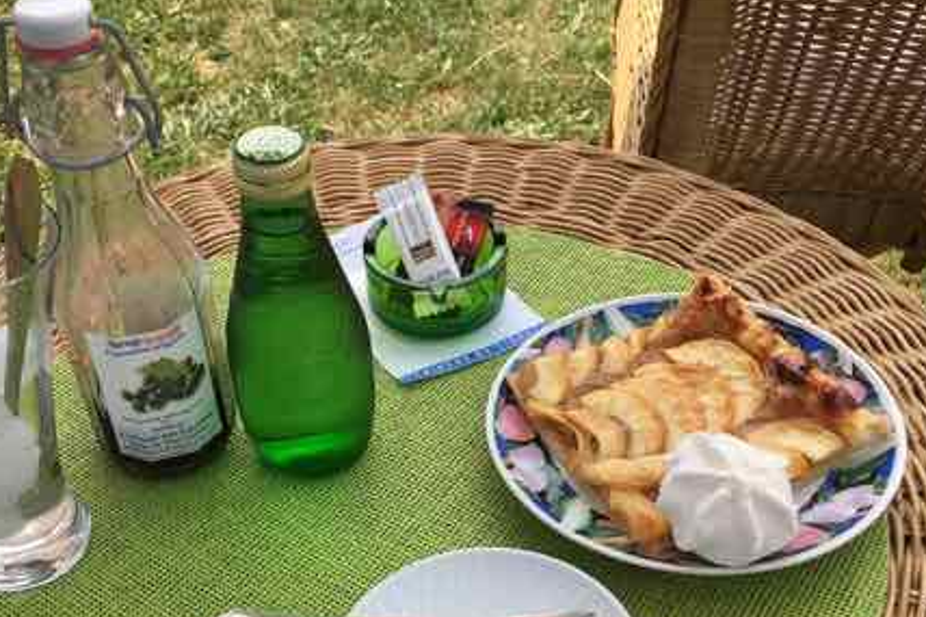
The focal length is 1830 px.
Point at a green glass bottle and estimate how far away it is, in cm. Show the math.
Pixel: (295, 317)
Opposite edges: (265, 130), (321, 473)
Span in pixels = sqrt((321 - 265)^2 + (473 - 130)^2) = 348 px
Real span ≈ 14.9 cm
Depth = focal length * real span / span in pixels = 1830 * 14.9 / 348 = 78.4 cm
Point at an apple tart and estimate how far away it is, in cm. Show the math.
Pixel: (686, 397)
Opposite edges: (526, 414), (881, 414)
Span in pixels = 881 - 526 = 355 px
Real span ≈ 15.4 cm
Depth = focal length * real span / span in pixels = 1830 * 15.4 / 355 = 79.4 cm
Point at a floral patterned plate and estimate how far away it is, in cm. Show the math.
Pixel: (591, 529)
Opposite edges: (487, 425), (903, 468)
Span in pixels = sqrt((903 - 487)^2 + (468 - 425)^2) = 418 px
Real span ≈ 18.0 cm
Depth = focal length * real span / span in pixels = 1830 * 18.0 / 418 = 78.8 cm
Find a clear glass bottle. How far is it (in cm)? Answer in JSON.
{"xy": [117, 247], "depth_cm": 75.3}
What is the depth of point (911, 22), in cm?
103.4
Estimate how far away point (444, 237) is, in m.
0.89
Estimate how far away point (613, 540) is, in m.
0.77
